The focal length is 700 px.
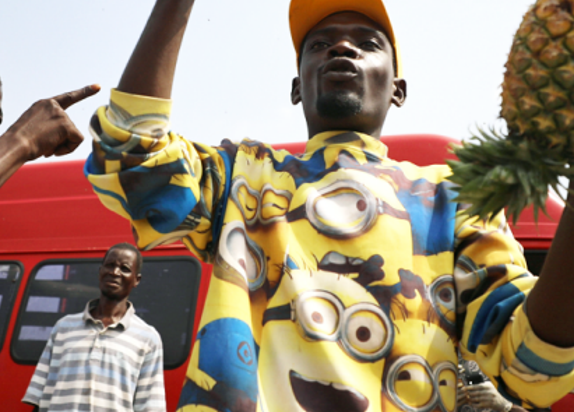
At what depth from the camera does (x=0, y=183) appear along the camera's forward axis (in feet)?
5.54

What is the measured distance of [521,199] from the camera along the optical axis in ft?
4.36

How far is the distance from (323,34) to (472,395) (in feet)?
9.14

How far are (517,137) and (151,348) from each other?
3737 millimetres

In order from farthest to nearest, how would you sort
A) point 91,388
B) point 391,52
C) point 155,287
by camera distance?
point 155,287, point 91,388, point 391,52

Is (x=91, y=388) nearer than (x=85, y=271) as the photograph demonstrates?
Yes

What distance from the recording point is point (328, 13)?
2.22 metres

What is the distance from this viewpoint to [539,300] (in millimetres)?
1506

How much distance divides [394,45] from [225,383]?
1.27 meters

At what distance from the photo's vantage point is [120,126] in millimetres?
1624

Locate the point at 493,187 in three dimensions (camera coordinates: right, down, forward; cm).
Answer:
(39, -3, 133)

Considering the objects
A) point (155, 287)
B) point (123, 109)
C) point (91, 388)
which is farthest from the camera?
point (155, 287)

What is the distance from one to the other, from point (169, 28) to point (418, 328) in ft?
2.99

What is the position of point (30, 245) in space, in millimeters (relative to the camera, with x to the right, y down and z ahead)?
(-2105, 318, 5821)

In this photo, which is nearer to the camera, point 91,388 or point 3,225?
point 91,388

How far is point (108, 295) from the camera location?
16.0 feet

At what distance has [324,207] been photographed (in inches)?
70.0

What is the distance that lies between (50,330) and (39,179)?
1367mm

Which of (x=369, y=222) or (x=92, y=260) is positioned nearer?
(x=369, y=222)

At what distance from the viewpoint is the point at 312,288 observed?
1672 mm

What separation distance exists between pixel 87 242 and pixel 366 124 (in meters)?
3.99

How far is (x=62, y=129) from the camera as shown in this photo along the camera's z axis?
1.88 m

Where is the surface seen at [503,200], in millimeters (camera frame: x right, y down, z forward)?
(416, -11, 1346)
